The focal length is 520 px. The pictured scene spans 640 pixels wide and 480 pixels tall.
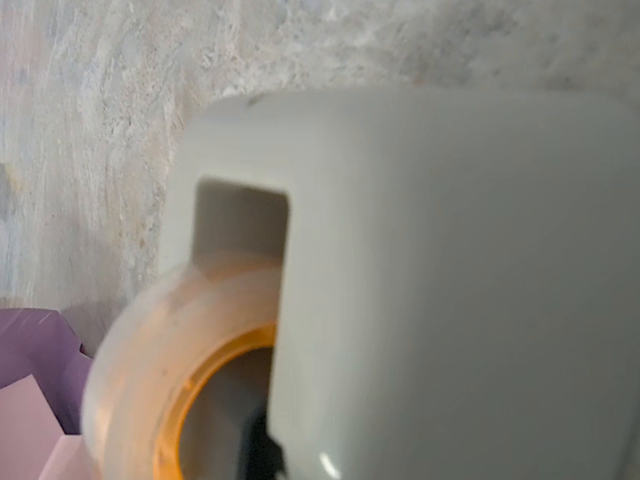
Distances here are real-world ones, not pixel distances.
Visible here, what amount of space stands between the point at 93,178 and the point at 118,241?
0.049 metres

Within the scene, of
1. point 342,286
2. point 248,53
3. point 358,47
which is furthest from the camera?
point 248,53

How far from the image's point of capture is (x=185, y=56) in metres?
0.187

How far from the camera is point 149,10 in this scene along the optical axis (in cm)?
20.9

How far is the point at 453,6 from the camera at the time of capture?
10.6 centimetres

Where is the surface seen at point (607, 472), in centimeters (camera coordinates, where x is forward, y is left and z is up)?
(7.9, -3.8, -3.0)

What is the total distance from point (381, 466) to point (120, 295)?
0.213m

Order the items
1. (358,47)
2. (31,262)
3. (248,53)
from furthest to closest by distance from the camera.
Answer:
(31,262) → (248,53) → (358,47)

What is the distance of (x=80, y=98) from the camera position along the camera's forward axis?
28.5cm

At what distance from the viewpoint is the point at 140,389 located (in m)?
0.064

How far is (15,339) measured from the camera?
12.44 inches

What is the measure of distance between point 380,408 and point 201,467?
0.027m

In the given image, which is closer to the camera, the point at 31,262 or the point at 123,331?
the point at 123,331

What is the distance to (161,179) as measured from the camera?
0.202 metres

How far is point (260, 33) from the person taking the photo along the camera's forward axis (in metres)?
0.152

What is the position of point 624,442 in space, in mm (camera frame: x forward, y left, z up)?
(79, -40, -26)

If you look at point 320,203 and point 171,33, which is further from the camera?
point 171,33

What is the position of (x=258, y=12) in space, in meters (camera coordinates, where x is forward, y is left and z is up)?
(0.153, 0.019, 0.060)

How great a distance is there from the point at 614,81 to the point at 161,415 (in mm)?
77

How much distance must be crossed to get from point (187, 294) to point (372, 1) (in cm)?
8.0

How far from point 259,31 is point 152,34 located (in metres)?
0.077

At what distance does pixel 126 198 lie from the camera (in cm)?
23.3
